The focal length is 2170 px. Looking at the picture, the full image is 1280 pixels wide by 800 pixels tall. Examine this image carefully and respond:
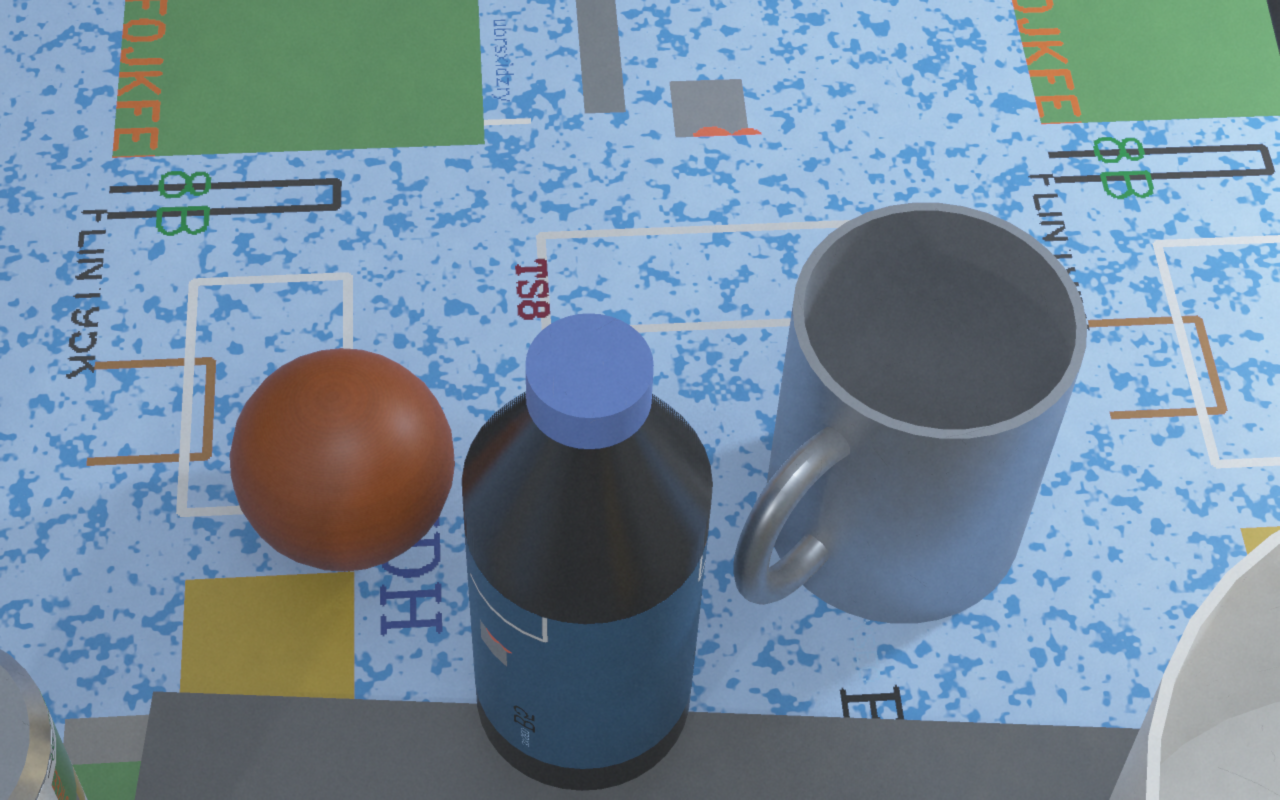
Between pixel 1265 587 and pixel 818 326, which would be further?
pixel 818 326

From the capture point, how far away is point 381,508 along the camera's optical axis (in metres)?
0.622

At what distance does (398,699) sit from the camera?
2.104 feet

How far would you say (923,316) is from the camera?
662 mm

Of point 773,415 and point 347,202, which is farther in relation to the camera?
point 347,202

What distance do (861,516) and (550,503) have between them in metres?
0.129

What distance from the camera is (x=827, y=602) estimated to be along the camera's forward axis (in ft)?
2.177

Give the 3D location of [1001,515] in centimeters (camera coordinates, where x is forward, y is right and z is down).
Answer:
(62.2, 10.4, 3.3)

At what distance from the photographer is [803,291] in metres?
0.603

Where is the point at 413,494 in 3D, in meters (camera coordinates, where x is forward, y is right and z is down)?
(0.627, -0.066, 0.027)

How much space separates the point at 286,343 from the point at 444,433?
98mm

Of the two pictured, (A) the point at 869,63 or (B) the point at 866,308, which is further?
(A) the point at 869,63

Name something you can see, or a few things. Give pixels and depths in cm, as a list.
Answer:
- bottle [585,560]: 52.6 cm
- ball [342,459]: 61.6 cm

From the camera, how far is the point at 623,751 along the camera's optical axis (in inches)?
23.96

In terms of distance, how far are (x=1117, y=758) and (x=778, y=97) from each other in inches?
10.81

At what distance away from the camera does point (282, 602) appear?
25.93 inches

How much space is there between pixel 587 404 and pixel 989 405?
0.217 metres

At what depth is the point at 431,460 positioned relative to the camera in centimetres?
63.1
